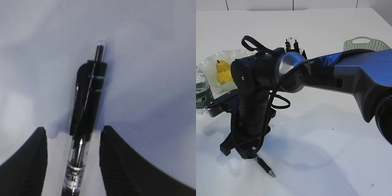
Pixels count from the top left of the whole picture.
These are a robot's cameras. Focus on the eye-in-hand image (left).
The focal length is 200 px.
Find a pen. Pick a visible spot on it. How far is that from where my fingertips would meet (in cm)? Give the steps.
Where the fingertips would meet: pixel (71, 132), depth: about 12.1 cm
Pen: pixel (85, 122), depth: about 11.9 cm
Forward = object depth - fingertip depth = 11.9 - 12.1 = -0.2 cm
Right of the fingertips: about 0.8 cm
Down from the fingertips: about -0.6 cm
Total distance = sqrt(forward^2 + right^2 + down^2) = sqrt((-0.2)^2 + 0.8^2 + (-0.6)^2) = 1.0 cm
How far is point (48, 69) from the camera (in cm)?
12.5
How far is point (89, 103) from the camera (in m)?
0.12
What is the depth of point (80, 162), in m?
0.12
